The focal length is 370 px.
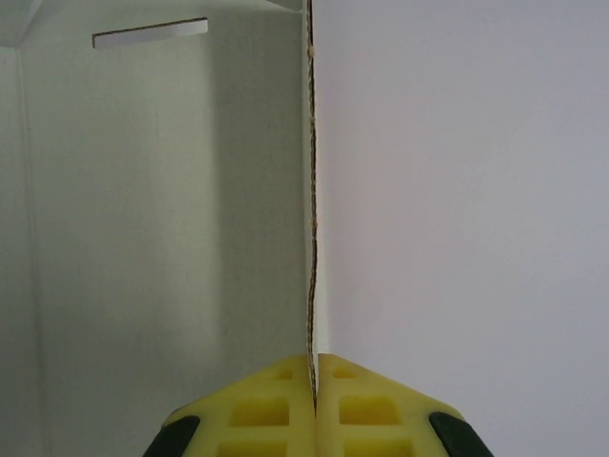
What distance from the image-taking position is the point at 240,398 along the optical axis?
0.229 ft

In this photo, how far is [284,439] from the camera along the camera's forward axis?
0.058 m

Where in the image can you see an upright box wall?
(311,190)

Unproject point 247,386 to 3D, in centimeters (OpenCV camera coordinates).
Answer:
(-1.2, 3.1, 7.3)

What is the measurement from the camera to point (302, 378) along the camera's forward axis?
7.7 cm

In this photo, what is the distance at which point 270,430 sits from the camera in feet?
0.196

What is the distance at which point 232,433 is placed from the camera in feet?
0.195

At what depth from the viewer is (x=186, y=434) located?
59mm

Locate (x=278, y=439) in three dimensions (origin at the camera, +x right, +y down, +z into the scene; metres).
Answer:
(-0.004, 0.033, 0.058)

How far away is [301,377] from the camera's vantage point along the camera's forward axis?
0.253ft

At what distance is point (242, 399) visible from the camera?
70 mm
